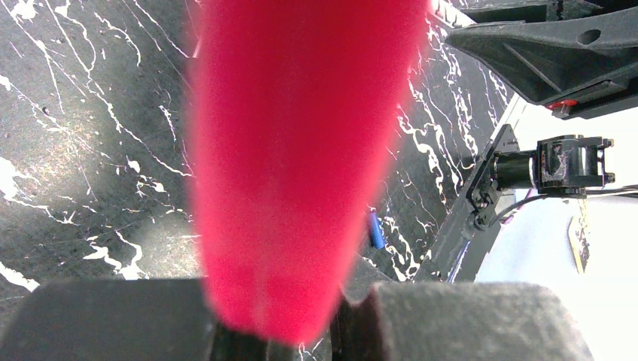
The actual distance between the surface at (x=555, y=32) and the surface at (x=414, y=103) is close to 10 inches.
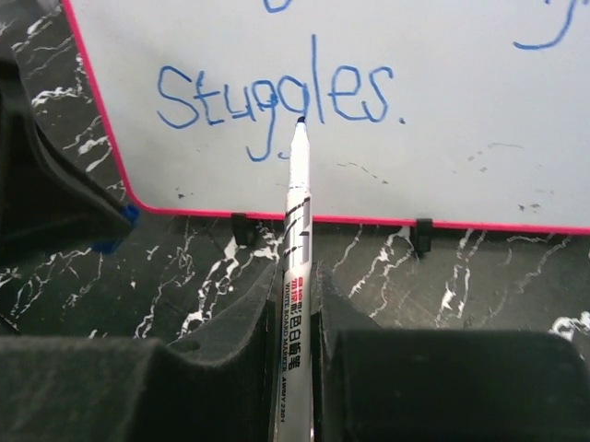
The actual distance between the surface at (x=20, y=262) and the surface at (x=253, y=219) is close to 8 inches.
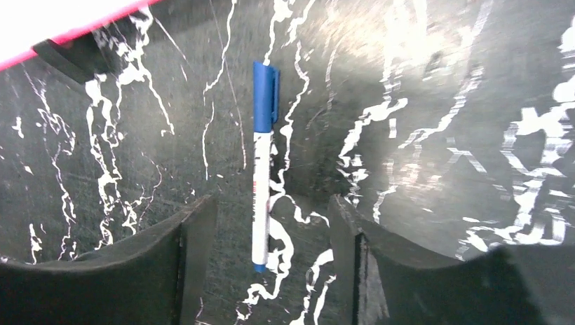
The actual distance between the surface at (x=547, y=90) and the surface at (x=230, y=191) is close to 8 inches.
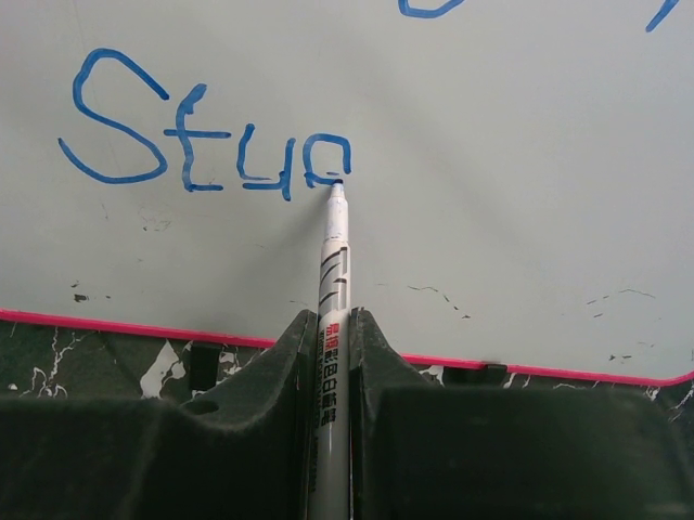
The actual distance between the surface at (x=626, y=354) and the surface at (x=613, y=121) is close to 7 inches.
